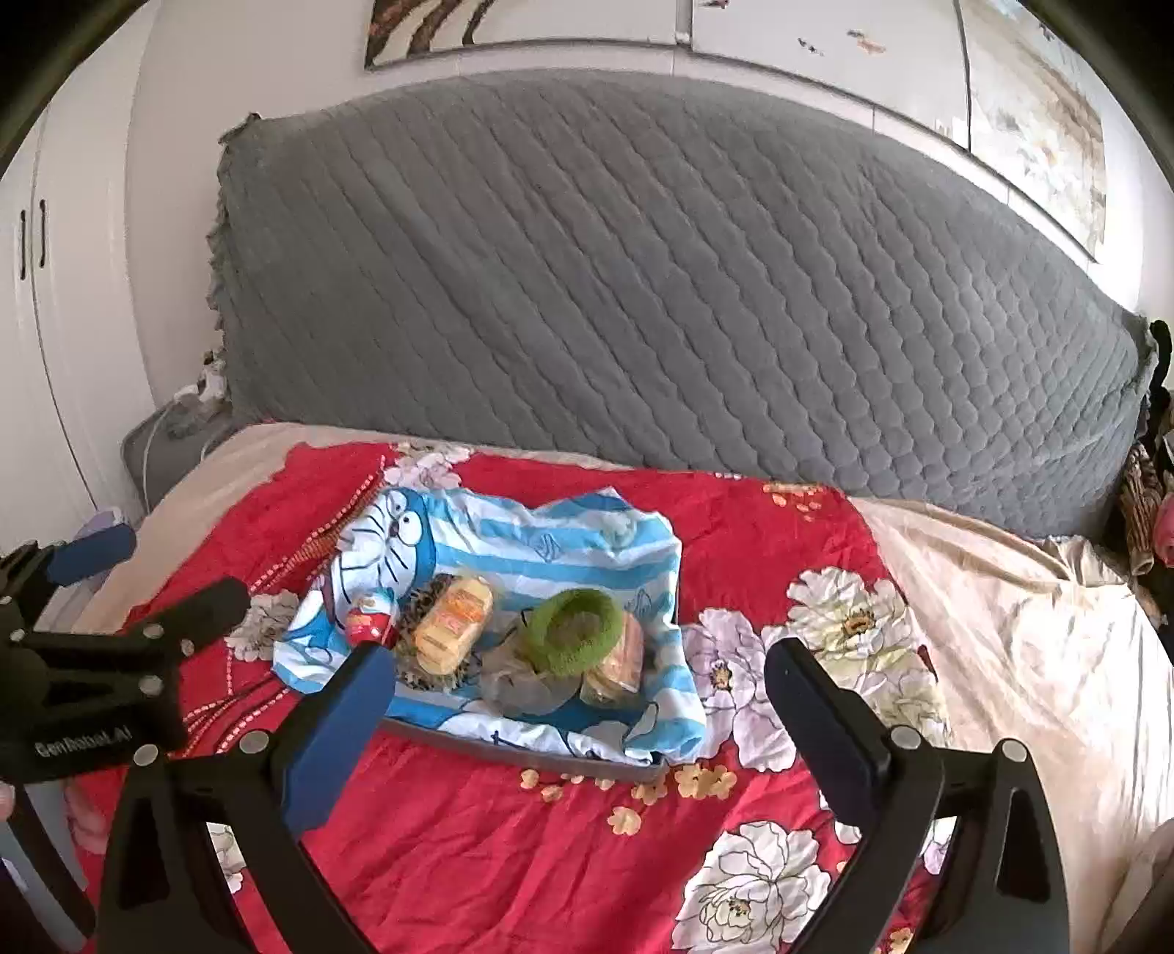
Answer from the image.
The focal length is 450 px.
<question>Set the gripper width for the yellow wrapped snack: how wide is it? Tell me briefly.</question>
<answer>42 mm or so.</answer>
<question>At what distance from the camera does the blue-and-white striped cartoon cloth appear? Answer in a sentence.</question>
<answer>It's about 422 mm away.</answer>
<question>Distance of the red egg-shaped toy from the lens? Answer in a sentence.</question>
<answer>The red egg-shaped toy sits about 323 mm away.</answer>
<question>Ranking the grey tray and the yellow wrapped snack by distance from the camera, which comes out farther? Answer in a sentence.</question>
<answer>The yellow wrapped snack is more distant.</answer>
